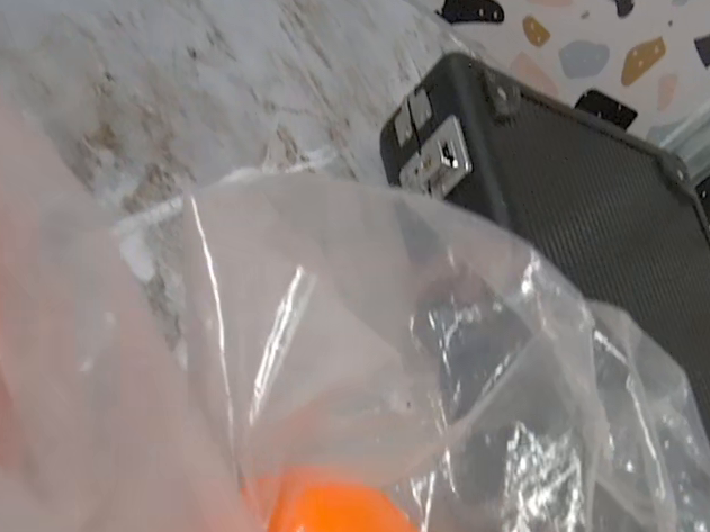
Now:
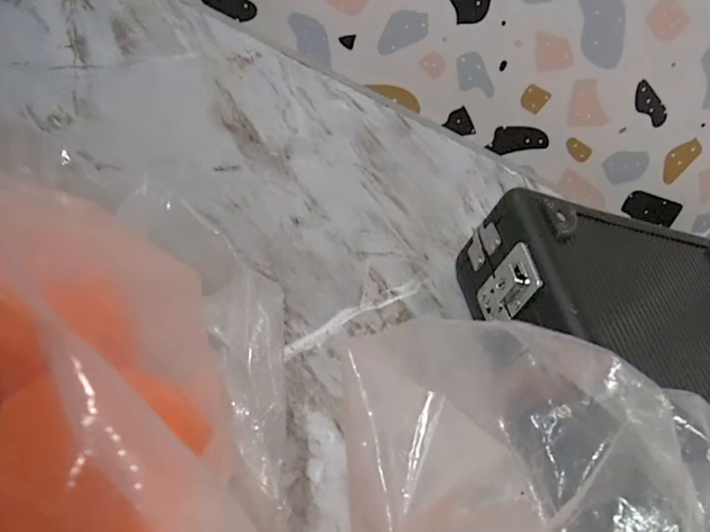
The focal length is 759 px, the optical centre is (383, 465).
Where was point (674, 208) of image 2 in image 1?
[629, 115]
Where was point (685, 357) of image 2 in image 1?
[619, 276]
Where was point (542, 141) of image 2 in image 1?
[497, 15]
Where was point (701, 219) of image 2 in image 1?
[655, 131]
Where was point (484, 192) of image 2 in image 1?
[422, 58]
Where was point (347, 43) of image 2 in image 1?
out of view
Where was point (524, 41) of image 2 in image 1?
out of view
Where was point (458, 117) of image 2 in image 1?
out of view
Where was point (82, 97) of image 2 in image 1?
out of view
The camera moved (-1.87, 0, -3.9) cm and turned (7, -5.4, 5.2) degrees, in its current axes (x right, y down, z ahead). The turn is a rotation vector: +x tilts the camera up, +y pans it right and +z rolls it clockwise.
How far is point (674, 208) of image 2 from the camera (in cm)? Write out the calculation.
In image 1: (629, 115)
Lens distortion: small, but non-square pixels can throw off triangulation
Depth: about 68.7 cm
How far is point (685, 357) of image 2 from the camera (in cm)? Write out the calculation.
In image 1: (619, 276)
Lens distortion: small, but non-square pixels can throw off triangulation
Depth: about 40.2 cm
